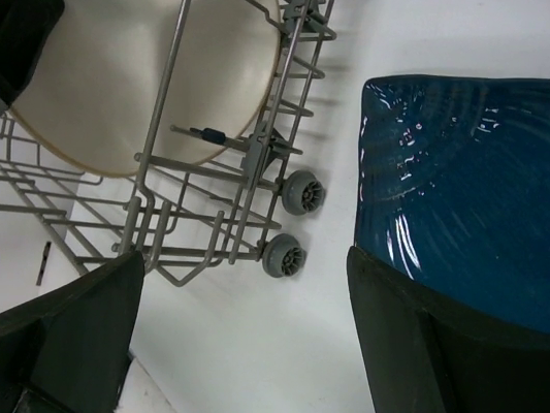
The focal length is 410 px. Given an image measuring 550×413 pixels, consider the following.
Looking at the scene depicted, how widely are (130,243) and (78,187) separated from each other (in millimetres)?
508

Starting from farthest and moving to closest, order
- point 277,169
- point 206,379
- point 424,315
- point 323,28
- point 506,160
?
point 206,379
point 277,169
point 323,28
point 506,160
point 424,315

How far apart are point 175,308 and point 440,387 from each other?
413 mm

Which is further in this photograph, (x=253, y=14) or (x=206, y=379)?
(x=206, y=379)

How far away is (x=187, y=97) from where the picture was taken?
275 millimetres

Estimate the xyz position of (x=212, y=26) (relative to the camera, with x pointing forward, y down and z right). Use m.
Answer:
(0.278, -0.124, -0.044)

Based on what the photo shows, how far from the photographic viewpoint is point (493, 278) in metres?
0.21

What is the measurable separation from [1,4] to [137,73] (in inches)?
3.20

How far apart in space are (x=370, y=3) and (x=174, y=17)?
0.16 meters

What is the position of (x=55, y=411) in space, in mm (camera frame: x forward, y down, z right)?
(84, 43, -47)

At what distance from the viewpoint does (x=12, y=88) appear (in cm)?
19.9

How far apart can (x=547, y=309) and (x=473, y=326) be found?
0.15 meters

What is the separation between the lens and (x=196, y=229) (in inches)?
17.35

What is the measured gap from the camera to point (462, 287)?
0.730 feet

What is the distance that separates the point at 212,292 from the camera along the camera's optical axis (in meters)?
0.41

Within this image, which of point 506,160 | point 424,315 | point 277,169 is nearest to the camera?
point 424,315

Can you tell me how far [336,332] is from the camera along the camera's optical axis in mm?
301

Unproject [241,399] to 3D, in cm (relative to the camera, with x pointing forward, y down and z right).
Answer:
(36.0, 17.1, -3.0)

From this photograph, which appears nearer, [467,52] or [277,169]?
[467,52]

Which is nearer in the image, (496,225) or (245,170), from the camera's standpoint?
(496,225)

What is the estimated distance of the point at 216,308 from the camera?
40.4 cm

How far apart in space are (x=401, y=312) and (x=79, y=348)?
0.08 meters

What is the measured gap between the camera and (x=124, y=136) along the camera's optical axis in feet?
0.87
